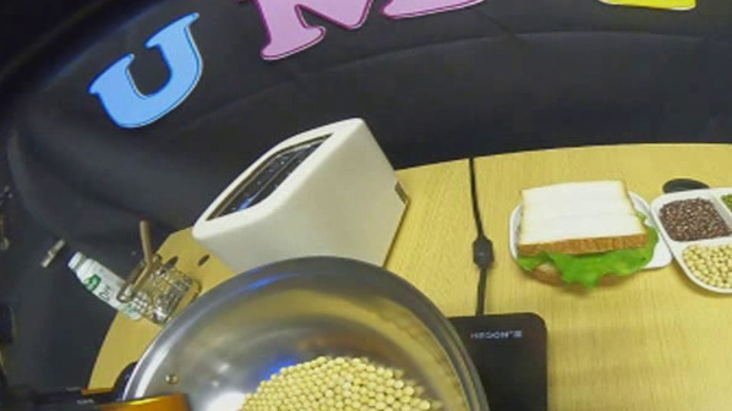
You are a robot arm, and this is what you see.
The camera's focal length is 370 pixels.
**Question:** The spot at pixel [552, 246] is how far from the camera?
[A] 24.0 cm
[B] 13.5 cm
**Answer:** [A] 24.0 cm

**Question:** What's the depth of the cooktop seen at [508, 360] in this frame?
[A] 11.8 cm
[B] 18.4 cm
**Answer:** [B] 18.4 cm

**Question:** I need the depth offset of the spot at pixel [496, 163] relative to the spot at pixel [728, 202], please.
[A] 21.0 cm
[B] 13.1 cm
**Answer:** [A] 21.0 cm

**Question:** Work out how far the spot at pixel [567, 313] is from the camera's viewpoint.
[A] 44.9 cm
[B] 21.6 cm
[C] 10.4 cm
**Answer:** [B] 21.6 cm

